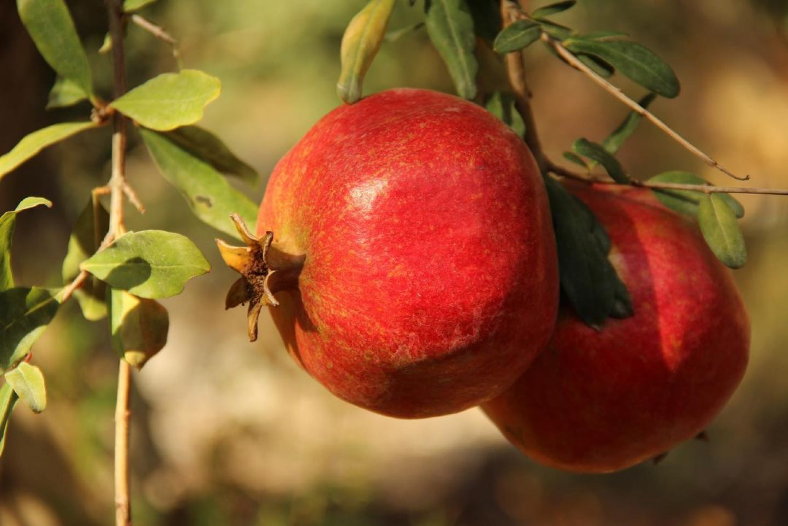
<question>Tell me the distance from the viewpoint to the ripe pomegranate at column 404, row 254. No need to be exact. Tell me briefly.</question>
<answer>About 304 millimeters.</answer>
<question>camera to the green leaf at column 582, row 257 distance pls
No need to be exact. Tell me briefly.</question>
<answer>Approximately 345 millimeters.</answer>
<question>How far off is the thin twig at column 633, row 105 from whoever took this picture? No need to be exact. Tell me briefly.</question>
<answer>It's about 334 millimeters away.</answer>
<question>Could you estimate how far pixel column 550, row 390 is from the camera? No need to be exact. Tell me briefly.</question>
<answer>About 352 millimeters from the camera.</answer>
<question>What's the camera depth reading for the pale green leaf at column 147, row 263? No need to be exact. Tell me briefly.</question>
<answer>317 millimeters or so.</answer>
<question>How far back from the lens is pixel column 681, row 245? No need to be exact. Tell me briefly.</question>
<answer>I'd estimate 361 millimeters.</answer>
